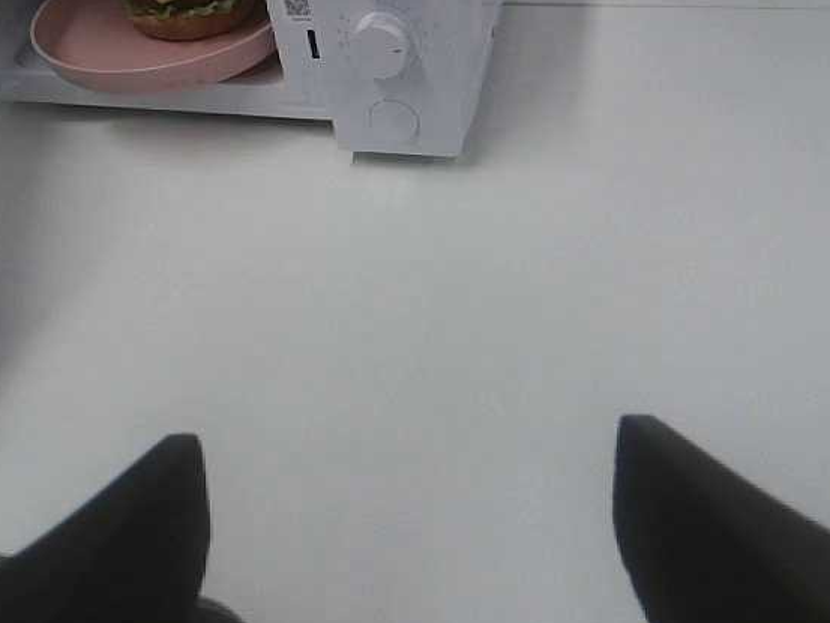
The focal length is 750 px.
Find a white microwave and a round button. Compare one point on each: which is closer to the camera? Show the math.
White microwave: pixel (342, 3), depth ≈ 46.1 cm
Round button: pixel (395, 120), depth ≈ 52.1 cm
Comparison: 46.1 < 52.1
Closer: white microwave
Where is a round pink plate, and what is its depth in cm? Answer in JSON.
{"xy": [83, 33], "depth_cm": 61.5}
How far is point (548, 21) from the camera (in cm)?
67.5
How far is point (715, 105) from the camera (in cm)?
57.3
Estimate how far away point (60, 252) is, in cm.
53.1
